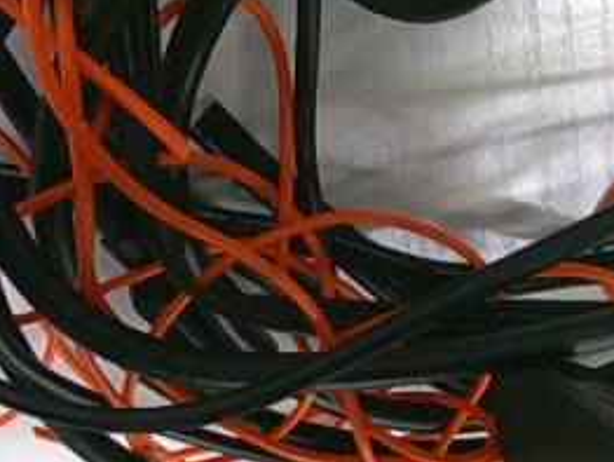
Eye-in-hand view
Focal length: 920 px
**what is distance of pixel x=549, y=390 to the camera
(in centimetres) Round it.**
13 centimetres

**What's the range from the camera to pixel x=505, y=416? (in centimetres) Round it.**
15 centimetres

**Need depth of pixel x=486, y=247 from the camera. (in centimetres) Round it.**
16 centimetres

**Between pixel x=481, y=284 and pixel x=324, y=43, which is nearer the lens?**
pixel x=481, y=284

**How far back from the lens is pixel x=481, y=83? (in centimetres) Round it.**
14 centimetres

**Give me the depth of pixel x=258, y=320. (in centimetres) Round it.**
14 centimetres

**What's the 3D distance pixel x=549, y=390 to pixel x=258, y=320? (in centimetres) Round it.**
4 centimetres

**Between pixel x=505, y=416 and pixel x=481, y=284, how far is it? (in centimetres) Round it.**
4 centimetres

